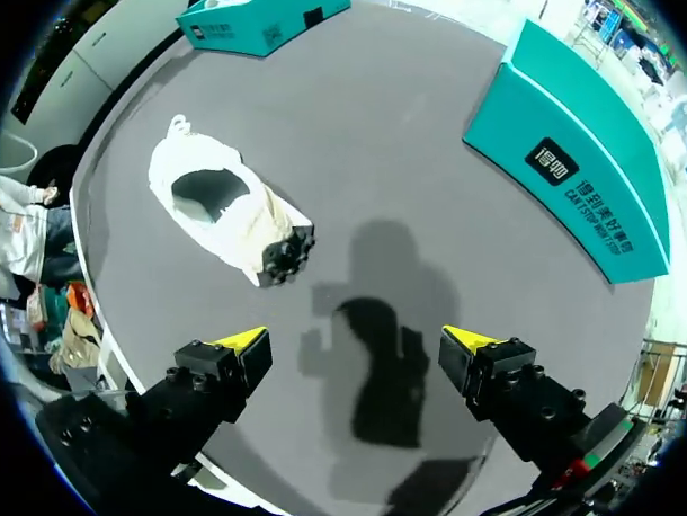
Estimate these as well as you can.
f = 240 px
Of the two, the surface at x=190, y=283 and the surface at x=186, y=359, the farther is the surface at x=190, y=283.
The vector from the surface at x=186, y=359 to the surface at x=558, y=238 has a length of 393 mm.
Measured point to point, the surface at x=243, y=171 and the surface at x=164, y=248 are 211 mm apart.
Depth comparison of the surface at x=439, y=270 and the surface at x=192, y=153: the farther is the surface at x=439, y=270.
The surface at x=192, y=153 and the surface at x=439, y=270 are 284 mm apart.
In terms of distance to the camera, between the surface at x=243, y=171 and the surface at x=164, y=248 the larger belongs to the surface at x=164, y=248.
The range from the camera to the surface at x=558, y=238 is 230 mm.
